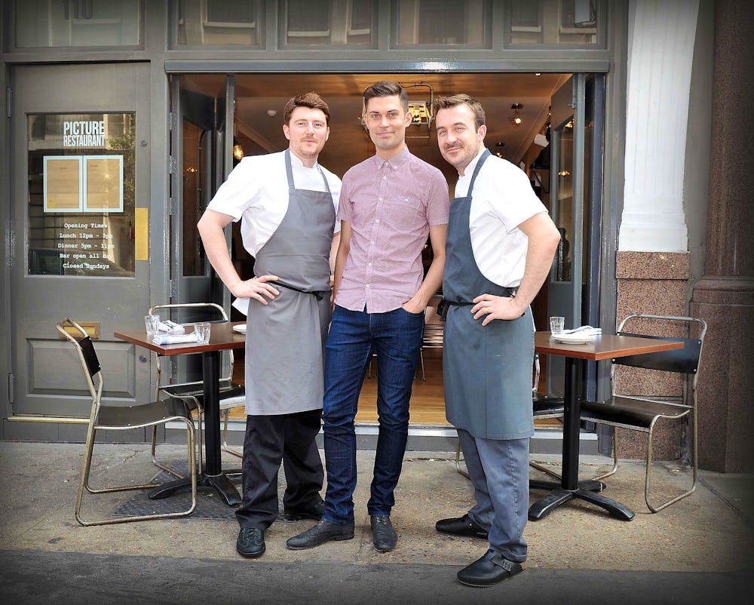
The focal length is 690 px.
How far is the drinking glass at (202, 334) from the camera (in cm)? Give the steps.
Edges: (202, 322), (202, 344)
True size ≈ 10.4 cm
Apparent size = 344 − 322 = 22 px
Depth = focal length × true size / apparent size = 690 × 10.4 / 22 = 326.2 cm
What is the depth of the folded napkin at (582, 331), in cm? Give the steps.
Edges: (563, 330), (601, 331)
True size ≈ 18.5 cm
Apparent size = √((601 − 563)² + (331 − 330)²) = 38 px
Depth = focal length × true size / apparent size = 690 × 18.5 / 38 = 335.9 cm
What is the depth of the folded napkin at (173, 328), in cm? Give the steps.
Edges: (158, 325), (185, 332)
True size ≈ 13.5 cm
Apparent size = √((185 − 158)² + (332 − 325)²) = 28 px
Depth = focal length × true size / apparent size = 690 × 13.5 / 28 = 332.7 cm
